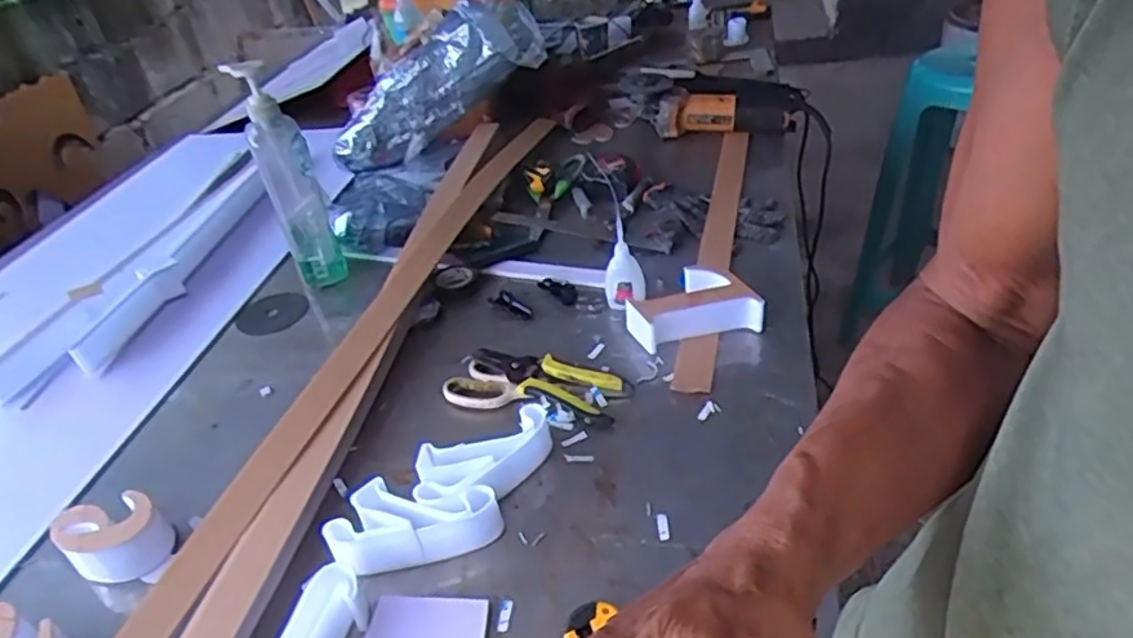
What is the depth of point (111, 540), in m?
0.619
